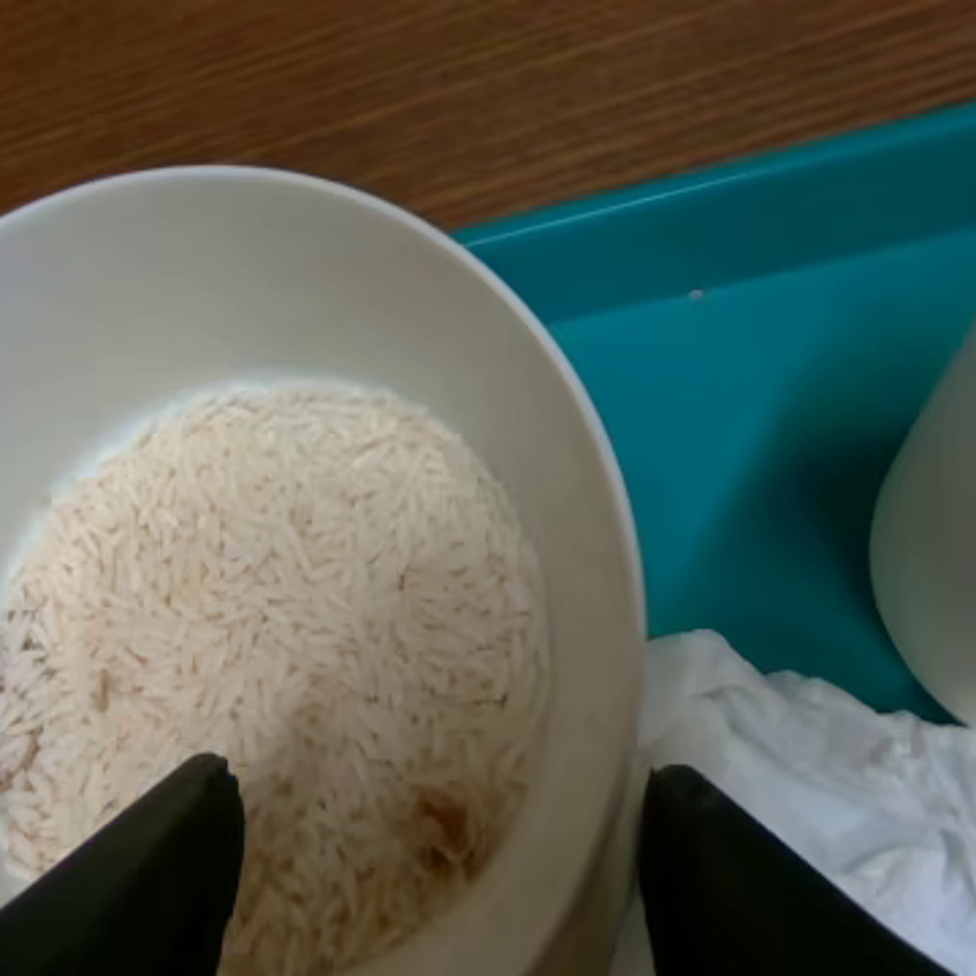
side shift to align with the teal tray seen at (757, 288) (metres; count right as positive)	0.055
the teal tray ahead of fingertips along the gripper's axis (metres)	0.082
gripper line to the teal tray, vertical (wrist cam) (metres; positive means up)	0.036
